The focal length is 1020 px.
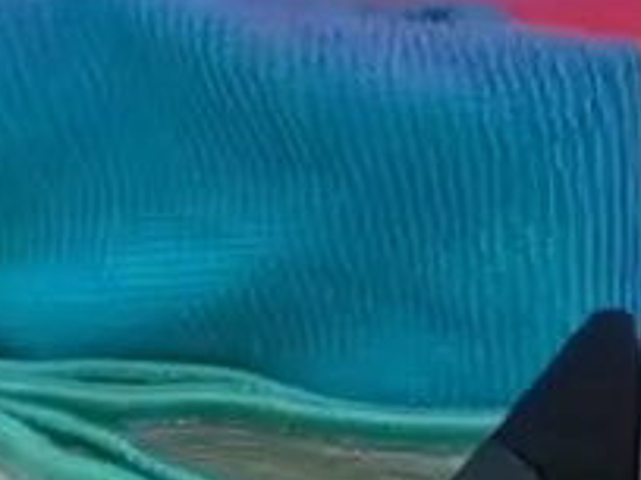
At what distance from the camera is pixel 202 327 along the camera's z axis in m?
0.146

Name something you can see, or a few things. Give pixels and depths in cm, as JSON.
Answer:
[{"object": "teal towel", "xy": [158, 177], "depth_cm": 14.0}]

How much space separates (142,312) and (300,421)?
0.085 feet

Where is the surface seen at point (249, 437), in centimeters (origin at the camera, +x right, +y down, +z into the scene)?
(-0.9, 2.7, 14.6)

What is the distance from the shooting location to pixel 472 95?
12.2cm

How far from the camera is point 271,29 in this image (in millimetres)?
129

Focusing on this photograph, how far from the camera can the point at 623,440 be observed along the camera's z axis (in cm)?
7.2

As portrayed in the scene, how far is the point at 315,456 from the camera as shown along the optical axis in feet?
0.475

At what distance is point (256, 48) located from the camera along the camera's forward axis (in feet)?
0.422

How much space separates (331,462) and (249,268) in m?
0.029

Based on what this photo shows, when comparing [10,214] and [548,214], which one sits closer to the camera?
[548,214]

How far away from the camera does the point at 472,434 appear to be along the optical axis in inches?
5.37

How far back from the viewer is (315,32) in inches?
5.05

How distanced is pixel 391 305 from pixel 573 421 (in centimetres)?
6.2

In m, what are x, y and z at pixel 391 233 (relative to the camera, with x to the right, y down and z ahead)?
(0.010, -0.001, 0.132)
